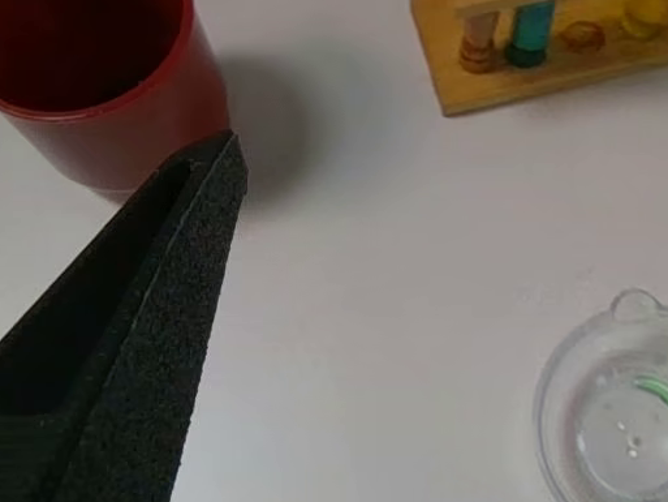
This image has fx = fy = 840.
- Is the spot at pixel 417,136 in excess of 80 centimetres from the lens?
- No.
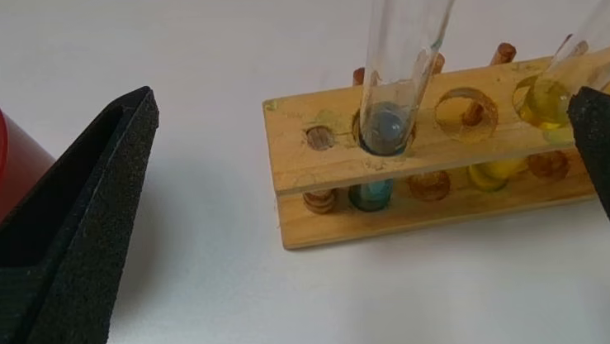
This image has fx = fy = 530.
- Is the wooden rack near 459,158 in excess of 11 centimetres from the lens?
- Yes.
